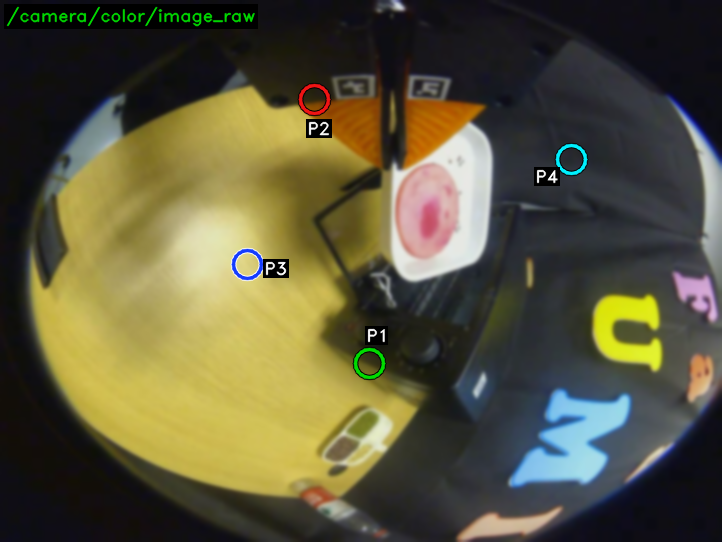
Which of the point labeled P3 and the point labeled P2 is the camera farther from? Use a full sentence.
Of the point labeled P3 and the point labeled P2, the one sitting further away is the point labeled P3.
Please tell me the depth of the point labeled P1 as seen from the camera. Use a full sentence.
Judging by eye, the point labeled P1 is 9.2 inches from the camera.
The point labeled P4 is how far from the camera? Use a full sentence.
In camera coordinates, the point labeled P4 has a depth of 16.1 inches.
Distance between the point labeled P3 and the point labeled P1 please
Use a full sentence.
The distance separating the point labeled P3 and the point labeled P1 is roughly 6.7 inches.
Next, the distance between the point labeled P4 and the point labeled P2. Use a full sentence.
The distance of the point labeled P4 from the point labeled P2 is about 29.8 inches.
